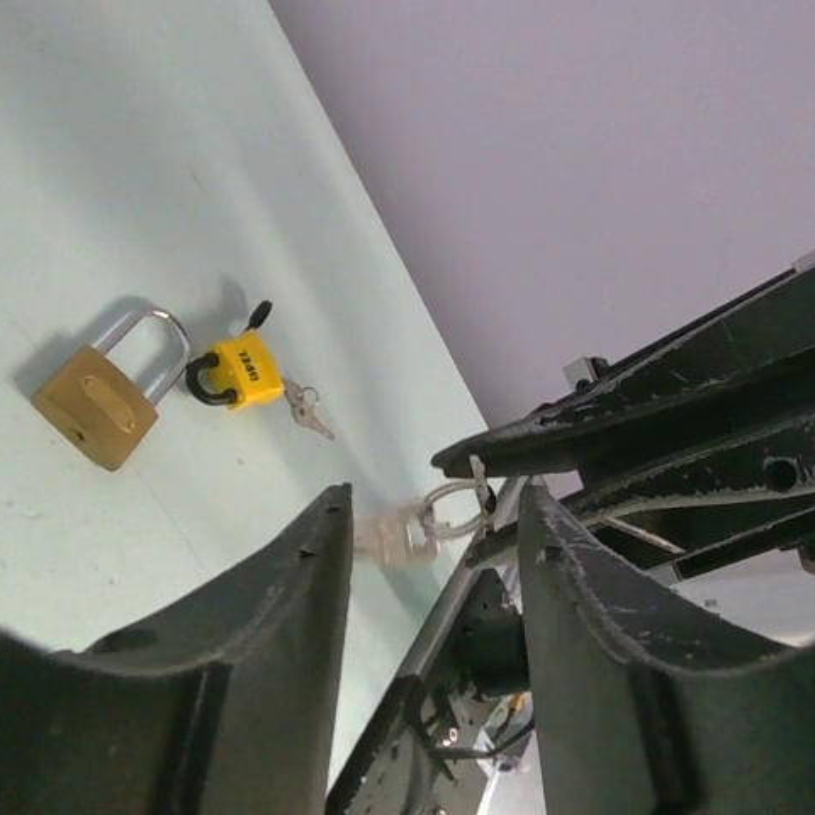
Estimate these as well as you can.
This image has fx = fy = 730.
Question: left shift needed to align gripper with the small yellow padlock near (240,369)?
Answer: Yes.

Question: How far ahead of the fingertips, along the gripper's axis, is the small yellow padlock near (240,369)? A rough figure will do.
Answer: 24 cm.

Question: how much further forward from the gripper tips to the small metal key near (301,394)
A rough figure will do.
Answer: 29 cm.

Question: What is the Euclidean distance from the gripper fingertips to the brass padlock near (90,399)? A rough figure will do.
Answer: 30 cm.

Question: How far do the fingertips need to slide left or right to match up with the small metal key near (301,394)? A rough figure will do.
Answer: Left 11 cm.

